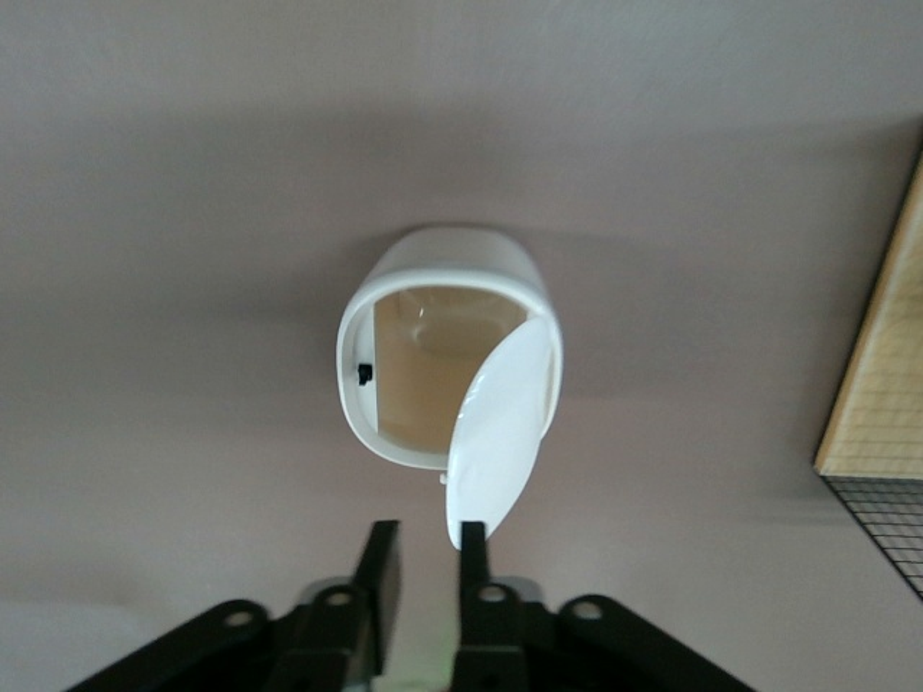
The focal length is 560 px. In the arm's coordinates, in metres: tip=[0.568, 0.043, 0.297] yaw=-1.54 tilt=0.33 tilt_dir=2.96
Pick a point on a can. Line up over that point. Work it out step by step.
Can: pixel (433, 325)
Where the gripper would land: (483, 244)
Error right in the picture ~ -0.040 m
Error up in the picture ~ -0.062 m
Picture right, in the arm's axes = (cos(yaw), sin(yaw)) = (cos(-1.54), sin(-1.54)) = (0.031, -1.000)
Picture up, in the arm's axes = (-sin(yaw), cos(yaw)) = (1.000, 0.031)
Move = error right * picture right + error up * picture up = -0.040 * (0.031, -1.000) + (-0.062) * (1.000, 0.031) = (-0.063, 0.038) m
New position = tip + move = (0.568, 0.043) + (-0.063, 0.038) = (0.505, 0.081) m
Length of the move = sqrt((-0.063)**2 + 0.038**2) = 0.074 m
Already lined up (within 0.02 m)? 0.074 >= 0.02, so no
